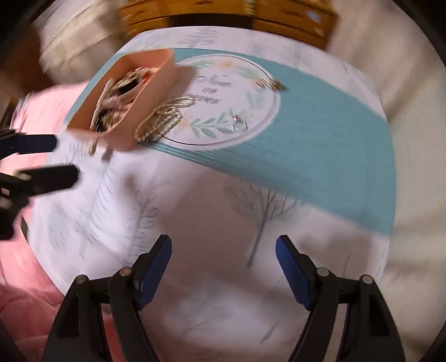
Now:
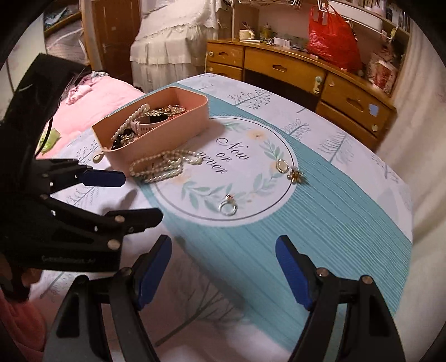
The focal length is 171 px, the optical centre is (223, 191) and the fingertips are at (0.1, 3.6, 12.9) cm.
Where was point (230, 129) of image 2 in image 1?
[200, 67]
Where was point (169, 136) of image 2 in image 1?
[154, 93]
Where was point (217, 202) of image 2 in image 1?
[228, 125]
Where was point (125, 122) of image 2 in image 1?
[97, 107]
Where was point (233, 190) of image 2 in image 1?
[235, 112]
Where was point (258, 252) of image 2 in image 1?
[281, 150]
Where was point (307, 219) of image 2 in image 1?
[302, 117]
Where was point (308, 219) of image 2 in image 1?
[302, 116]
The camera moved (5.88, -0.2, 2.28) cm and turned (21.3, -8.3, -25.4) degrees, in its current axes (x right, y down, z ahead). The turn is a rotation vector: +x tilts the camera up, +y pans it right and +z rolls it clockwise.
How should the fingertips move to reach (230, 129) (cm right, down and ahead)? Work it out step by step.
Same point in image 1: (200, 67)
Lens distortion: too large to triangulate
Depth: about 26.0 cm
Right of the camera: about 1.0 cm
Down from the camera: about -10.0 cm
Offset = (right, down, depth) - fingertips = (1.0, -10.0, 26.0) - (0.1, 3.6, 12.9) = (0.9, -13.6, 13.1) cm
Between the fingers? no
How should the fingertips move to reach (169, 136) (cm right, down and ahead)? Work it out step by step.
Same point in image 1: (154, 93)
Lens distortion: large, but it mostly cancels out here
Without the rotation = (154, 93) rotated by (-21.3, 8.3, 25.4) degrees = (216, 154)
Shift in x = 216 - 169 = 47 px
Pixels from centre = 216 - 223 = -7 px
Depth = (focal length * move right - pixels from centre * move ahead) / shift = (171 * 5.88 - (-7) * 2.28) / 47 = (1005.48 - (-15.96)) / 47 = 1021.44 / 47 = 21.7 cm
Right of the camera: about -7.5 cm
Down from the camera: about -7.6 cm
Offset = (right, down, depth) - fingertips = (-7.5, -7.6, 21.7) - (0.1, 3.6, 12.9) = (-7.6, -11.2, 8.8) cm
Between the fingers? no
